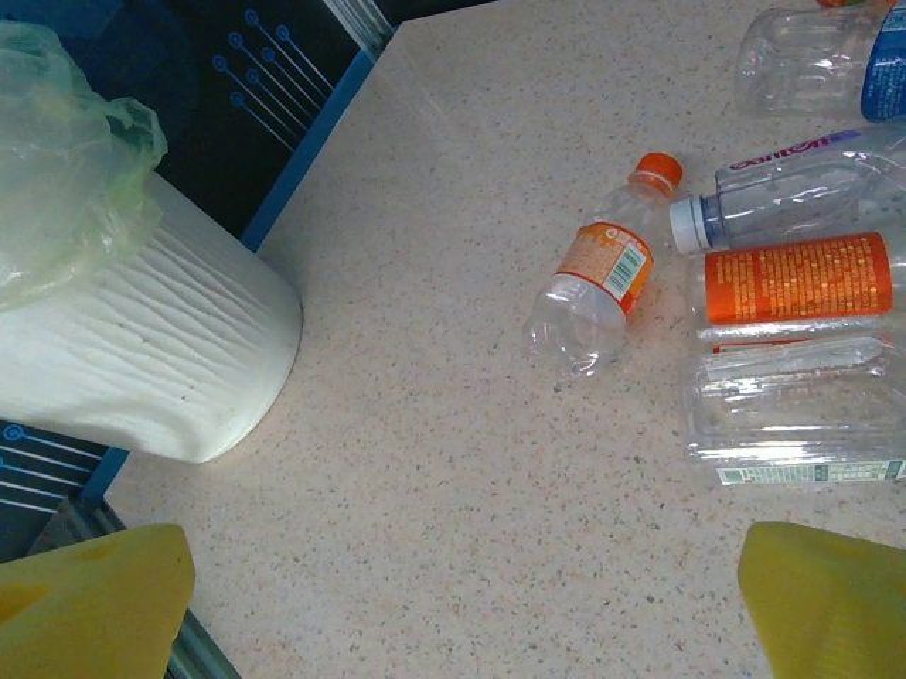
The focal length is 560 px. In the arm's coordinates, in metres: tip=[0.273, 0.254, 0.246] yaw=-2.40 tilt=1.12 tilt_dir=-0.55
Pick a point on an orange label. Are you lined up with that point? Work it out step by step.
Orange label: pixel (828, 276)
Going straight down, the gripper lands at: (711, 648)
Error right in the image ≈ 0.096 m
Error up in the image ≈ 0.141 m
Image right, in the arm's axes = (cos(yaw), sin(yaw)) = (cos(-2.40), sin(-2.40)) = (-0.737, -0.675)
Image up, in the arm's axes = (-sin(yaw), cos(yaw)) = (0.675, -0.737)
Move = error right × image right + error up × image up = 0.096 × (-0.737, -0.675) + 0.141 × (0.675, -0.737) = (0.024, -0.169) m
Goal = tip + move = (0.273, 0.254) + (0.024, -0.169) = (0.297, 0.085) m
Distance to move = √(0.024² + (-0.169)²) = 0.171 m
Lined up (within 0.02 m)? 0.171 ≥ 0.02, so no
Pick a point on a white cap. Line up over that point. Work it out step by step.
White cap: pixel (687, 222)
Going straight down, the gripper lands at: (711, 648)
Error right in the image ≈ 0.048 m (measured in the arm's xy plane; from this camera angle, the point appears left of the landing spot)
Error up in the image ≈ 0.217 m
Image right, in the arm's axes = (cos(yaw), sin(yaw)) = (cos(-2.40), sin(-2.40)) = (-0.737, -0.675)
Image up, in the arm's axes = (-sin(yaw), cos(yaw)) = (0.675, -0.737)
Move = error right × image right + error up × image up = 0.048 × (-0.737, -0.675) + 0.217 × (0.675, -0.737) = (0.111, -0.192) m
Goal = tip + move = (0.273, 0.254) + (0.111, -0.192) = (0.384, 0.062) m
Distance to move = √(0.111² + (-0.192)²) = 0.222 m
Lined up before the move (within 0.02 m)? 0.222 ≥ 0.02, so no
